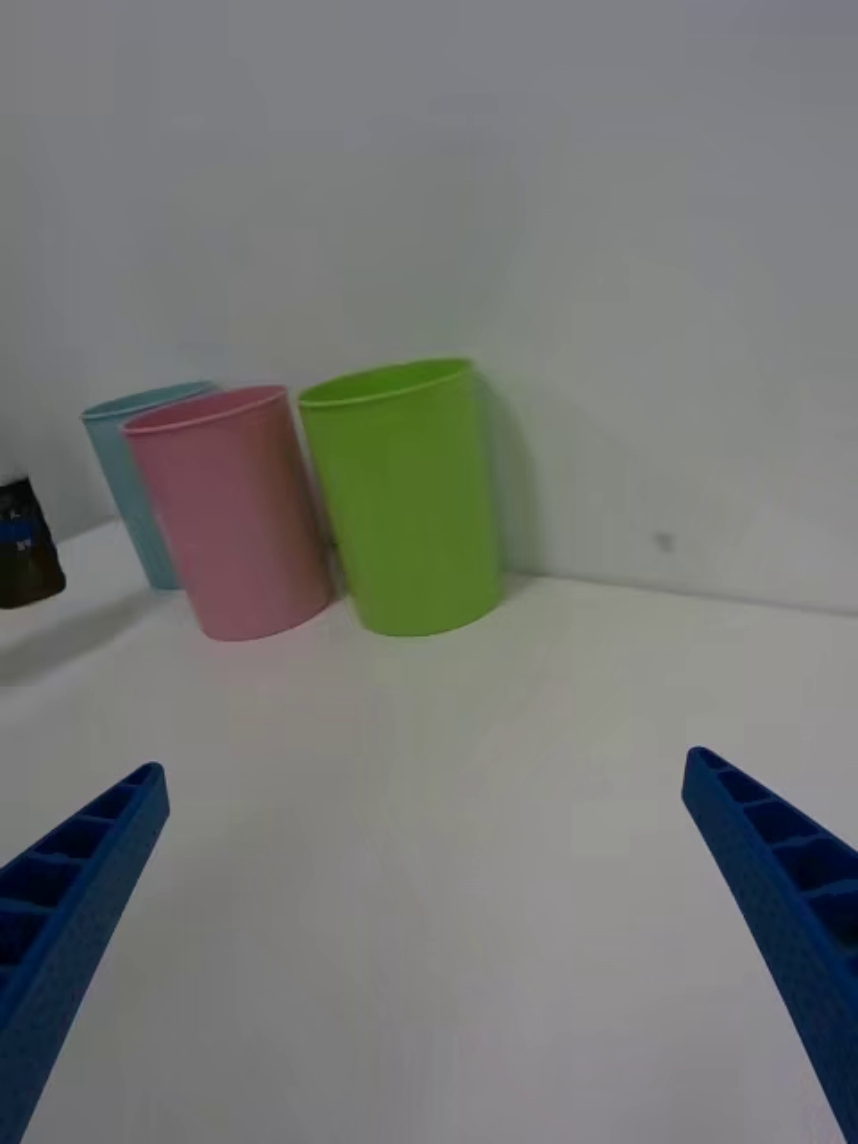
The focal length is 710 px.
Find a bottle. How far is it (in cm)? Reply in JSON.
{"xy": [27, 558], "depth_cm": 85.7}
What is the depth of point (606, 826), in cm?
39.2
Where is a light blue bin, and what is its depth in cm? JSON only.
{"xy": [106, 422], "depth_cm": 80.0}
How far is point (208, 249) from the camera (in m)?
0.741
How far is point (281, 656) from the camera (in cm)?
65.9
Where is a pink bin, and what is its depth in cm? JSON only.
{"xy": [231, 494], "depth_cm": 62.7}
